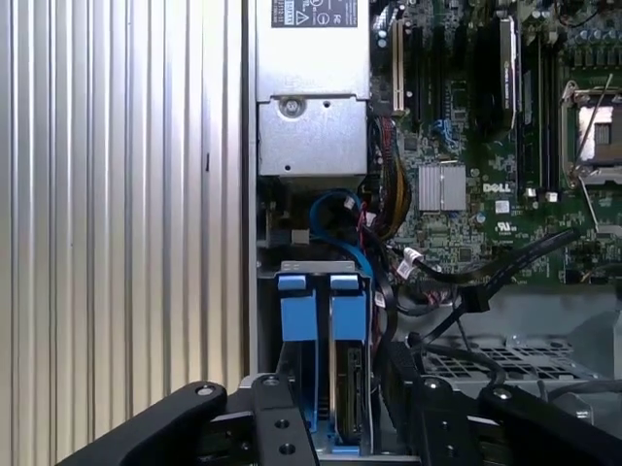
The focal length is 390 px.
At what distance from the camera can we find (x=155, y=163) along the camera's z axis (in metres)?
0.390

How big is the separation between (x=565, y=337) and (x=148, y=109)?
476 millimetres

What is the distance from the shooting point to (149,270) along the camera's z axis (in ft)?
1.280

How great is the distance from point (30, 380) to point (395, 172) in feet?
1.361

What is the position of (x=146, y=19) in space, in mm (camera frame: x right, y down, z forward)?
(-170, -224, 391)

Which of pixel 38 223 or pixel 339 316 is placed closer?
pixel 339 316

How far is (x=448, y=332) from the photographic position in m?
0.369

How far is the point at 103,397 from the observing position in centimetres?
38.8

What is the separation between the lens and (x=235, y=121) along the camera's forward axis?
0.391m

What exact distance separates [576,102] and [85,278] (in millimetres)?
509

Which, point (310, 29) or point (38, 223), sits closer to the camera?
point (310, 29)

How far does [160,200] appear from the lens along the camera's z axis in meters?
0.390

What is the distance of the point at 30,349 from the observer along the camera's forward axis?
0.392 metres

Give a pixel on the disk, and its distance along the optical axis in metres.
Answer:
[337,389], 0.236 metres

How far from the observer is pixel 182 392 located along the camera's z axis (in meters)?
0.104

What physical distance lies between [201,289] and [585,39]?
439 millimetres

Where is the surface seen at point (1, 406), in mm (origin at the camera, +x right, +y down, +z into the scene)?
(-319, 174, 391)
